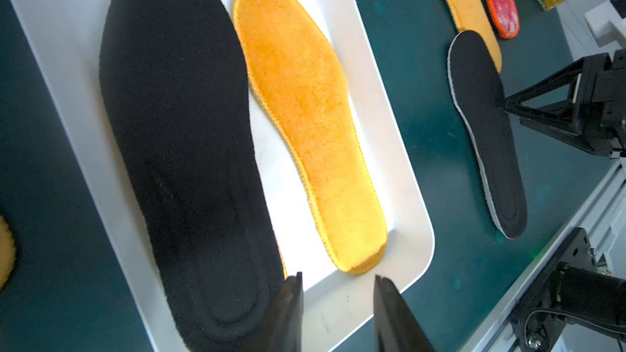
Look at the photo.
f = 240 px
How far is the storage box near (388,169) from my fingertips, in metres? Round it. 0.13 meters
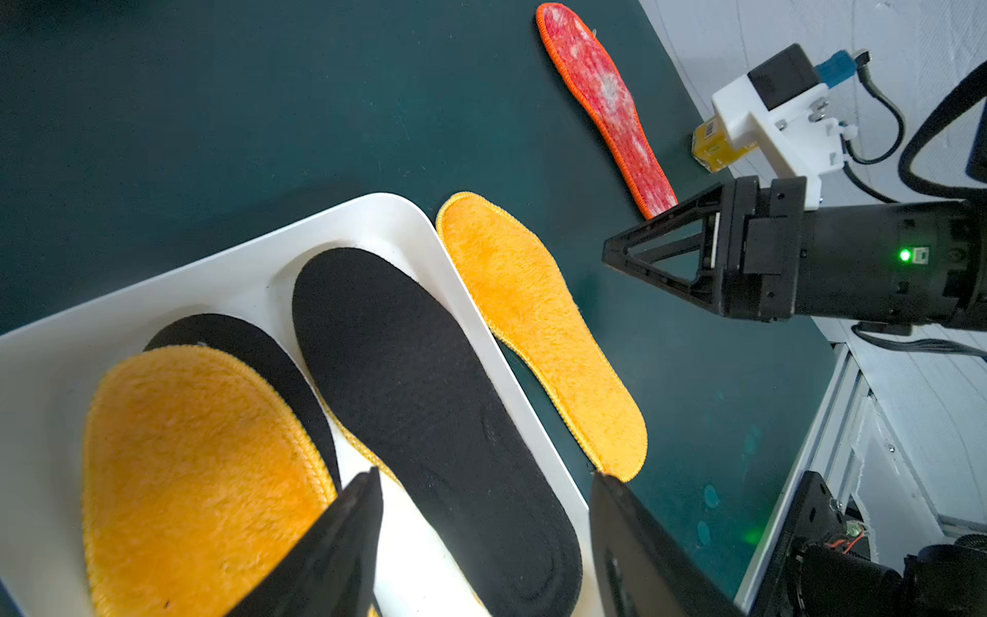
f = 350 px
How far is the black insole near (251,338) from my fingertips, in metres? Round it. 0.13 meters
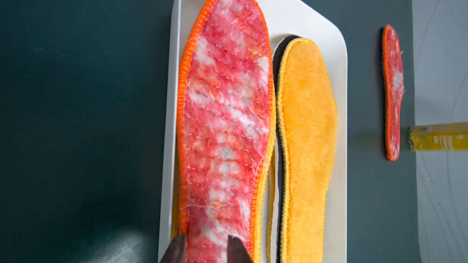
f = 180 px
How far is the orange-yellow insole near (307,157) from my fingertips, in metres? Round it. 0.12 meters
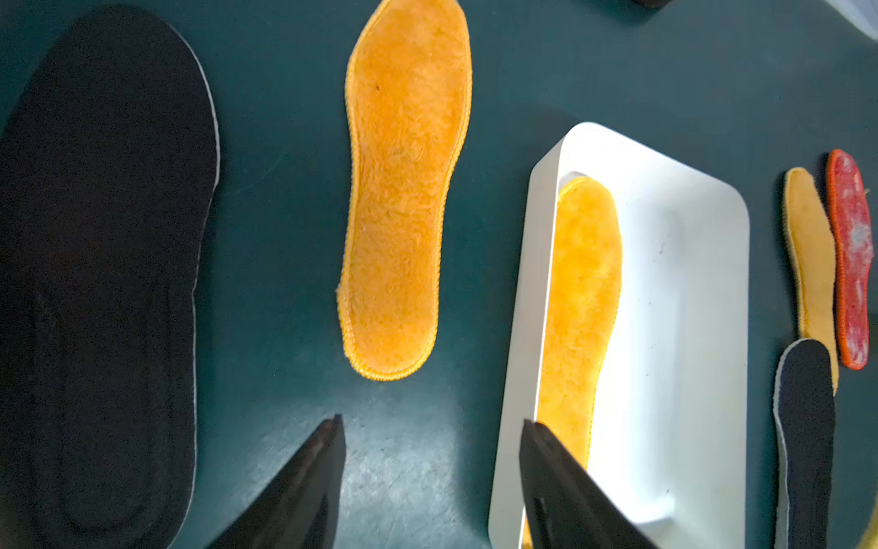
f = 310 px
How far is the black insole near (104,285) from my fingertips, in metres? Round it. 0.16 meters
